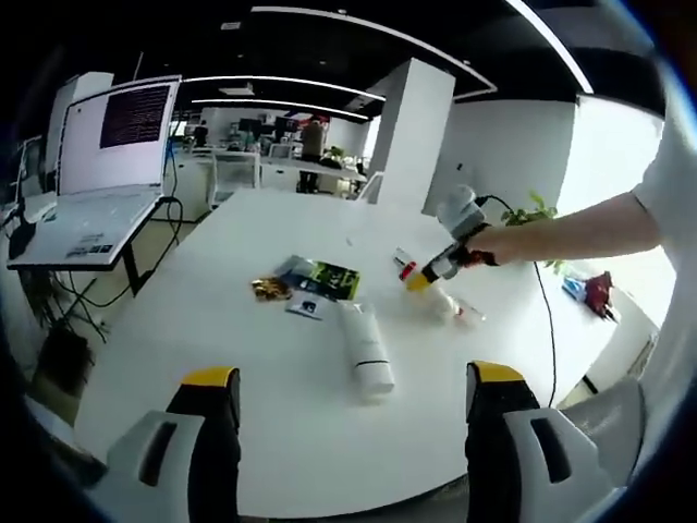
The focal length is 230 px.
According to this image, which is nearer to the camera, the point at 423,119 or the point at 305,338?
the point at 305,338

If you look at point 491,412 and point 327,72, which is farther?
point 327,72

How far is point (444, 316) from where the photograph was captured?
1.282ft

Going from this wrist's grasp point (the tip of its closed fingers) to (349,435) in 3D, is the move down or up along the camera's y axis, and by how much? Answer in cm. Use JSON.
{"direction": "down", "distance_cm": 13.1}

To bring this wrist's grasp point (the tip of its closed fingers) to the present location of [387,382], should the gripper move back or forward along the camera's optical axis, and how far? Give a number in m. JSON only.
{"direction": "forward", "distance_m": 0.109}

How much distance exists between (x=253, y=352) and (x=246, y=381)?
47mm

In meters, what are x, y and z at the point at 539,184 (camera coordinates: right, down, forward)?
(2.168, -0.891, 1.915)

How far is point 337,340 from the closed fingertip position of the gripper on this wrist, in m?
0.206

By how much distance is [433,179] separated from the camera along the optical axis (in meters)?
3.781

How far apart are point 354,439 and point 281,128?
525.9 cm

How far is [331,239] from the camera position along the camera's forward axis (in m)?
0.654

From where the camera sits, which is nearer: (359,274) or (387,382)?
(387,382)

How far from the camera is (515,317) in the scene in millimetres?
470

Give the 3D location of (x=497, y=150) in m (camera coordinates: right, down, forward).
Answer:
(2.002, -1.534, 2.478)

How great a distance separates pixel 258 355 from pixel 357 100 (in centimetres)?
673.0

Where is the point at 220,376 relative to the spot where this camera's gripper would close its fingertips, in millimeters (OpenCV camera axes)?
(-55, -1, -45)

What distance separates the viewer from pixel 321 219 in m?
0.803

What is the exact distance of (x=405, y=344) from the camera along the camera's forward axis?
33.6 cm

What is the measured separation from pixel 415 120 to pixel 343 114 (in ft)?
12.385

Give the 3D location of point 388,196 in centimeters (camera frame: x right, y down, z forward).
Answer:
(46.6, -85.8, 295.8)

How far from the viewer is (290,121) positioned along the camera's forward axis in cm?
423.1

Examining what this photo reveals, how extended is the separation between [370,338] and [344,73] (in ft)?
16.962

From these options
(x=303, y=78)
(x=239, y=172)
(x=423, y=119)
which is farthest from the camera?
(x=303, y=78)

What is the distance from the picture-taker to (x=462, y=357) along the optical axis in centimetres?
32.5

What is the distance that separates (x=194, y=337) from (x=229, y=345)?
5.5 cm

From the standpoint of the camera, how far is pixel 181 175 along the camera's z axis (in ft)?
6.136

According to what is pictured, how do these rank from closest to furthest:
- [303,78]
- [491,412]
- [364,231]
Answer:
[491,412], [364,231], [303,78]
